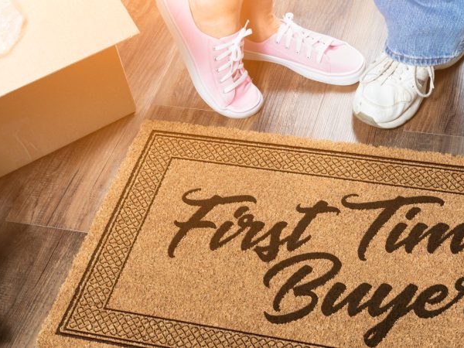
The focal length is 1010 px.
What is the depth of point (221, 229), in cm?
150.9
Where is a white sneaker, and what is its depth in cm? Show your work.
Pixel: (393, 91)
Opposite edges: (353, 113), (463, 52)
Size in the image = √((463 - 353)² + (113 - 52)²) = 126 px
Actual size ≈ 20.0 cm
Depth = focal length × actual size / size in the image = 1010 × 20.0 / 126 = 160.3 cm
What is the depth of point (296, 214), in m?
1.518
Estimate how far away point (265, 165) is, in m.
1.586
